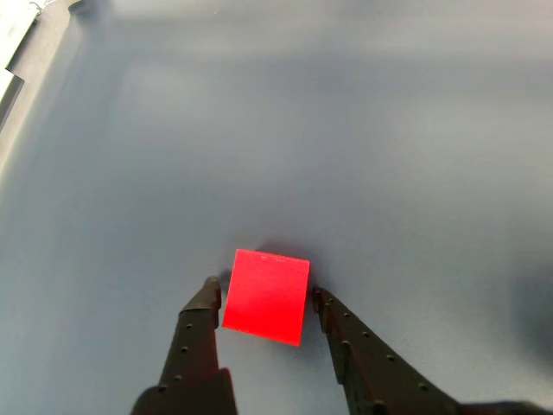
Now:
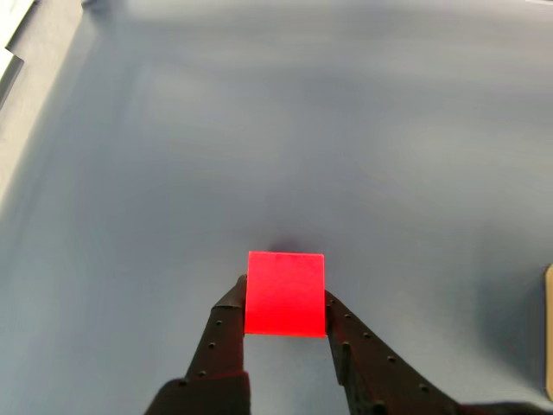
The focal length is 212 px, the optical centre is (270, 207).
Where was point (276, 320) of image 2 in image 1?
moved
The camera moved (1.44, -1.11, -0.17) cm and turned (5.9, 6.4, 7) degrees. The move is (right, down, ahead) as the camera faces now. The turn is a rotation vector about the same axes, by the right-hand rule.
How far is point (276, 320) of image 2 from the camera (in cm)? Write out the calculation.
Same point in image 1: it moved, so can't triangulate
Estimated depth ≈ 9.7 cm
